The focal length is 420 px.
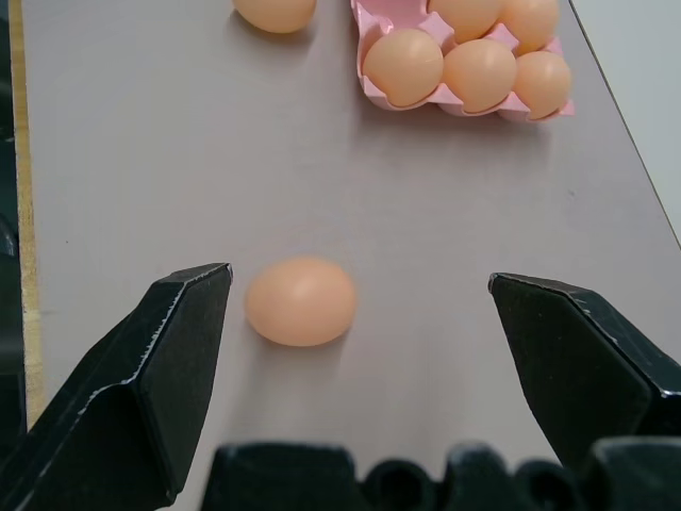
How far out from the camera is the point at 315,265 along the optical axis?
17.6 centimetres

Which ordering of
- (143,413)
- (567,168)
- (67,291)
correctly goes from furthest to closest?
(567,168) > (67,291) > (143,413)

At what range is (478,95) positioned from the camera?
232 millimetres

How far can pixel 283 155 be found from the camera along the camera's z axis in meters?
0.221

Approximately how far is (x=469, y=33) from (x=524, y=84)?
0.045 meters

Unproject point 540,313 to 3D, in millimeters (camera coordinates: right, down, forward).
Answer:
(39, 11, 81)

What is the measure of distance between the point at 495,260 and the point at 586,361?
0.544 feet

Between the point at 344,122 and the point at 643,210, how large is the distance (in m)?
0.209

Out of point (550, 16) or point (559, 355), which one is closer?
point (559, 355)

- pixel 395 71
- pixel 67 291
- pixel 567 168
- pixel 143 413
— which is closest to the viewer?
pixel 143 413

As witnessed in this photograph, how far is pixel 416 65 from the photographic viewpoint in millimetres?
215

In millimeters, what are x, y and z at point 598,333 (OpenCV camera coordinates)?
(41, 12, 66)

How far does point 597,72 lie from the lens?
314 mm

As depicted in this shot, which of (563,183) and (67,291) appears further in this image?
(563,183)

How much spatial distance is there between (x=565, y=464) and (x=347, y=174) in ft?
0.575

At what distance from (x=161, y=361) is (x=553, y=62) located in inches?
10.34

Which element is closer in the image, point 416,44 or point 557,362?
point 557,362

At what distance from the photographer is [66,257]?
18.1 cm

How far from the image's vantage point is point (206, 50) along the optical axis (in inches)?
9.04

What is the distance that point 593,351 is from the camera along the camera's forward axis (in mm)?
67

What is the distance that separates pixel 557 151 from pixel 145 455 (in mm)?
287

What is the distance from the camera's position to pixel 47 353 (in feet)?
0.548

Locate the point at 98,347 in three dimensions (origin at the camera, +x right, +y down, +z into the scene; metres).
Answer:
(-0.035, 0.014, 0.061)
